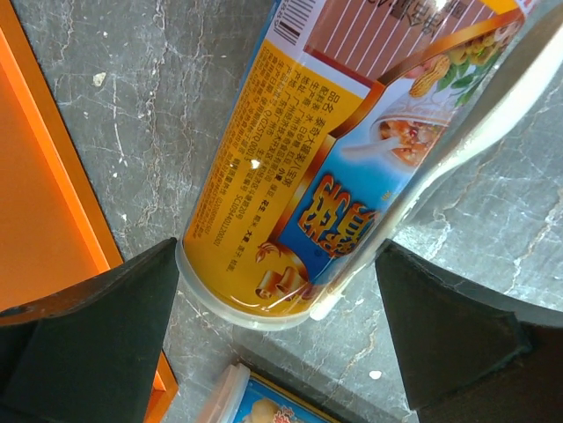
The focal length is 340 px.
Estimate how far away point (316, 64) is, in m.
0.086
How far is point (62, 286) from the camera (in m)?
0.182
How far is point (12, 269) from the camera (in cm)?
15.7
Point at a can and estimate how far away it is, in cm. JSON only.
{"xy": [356, 84], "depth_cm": 8.6}
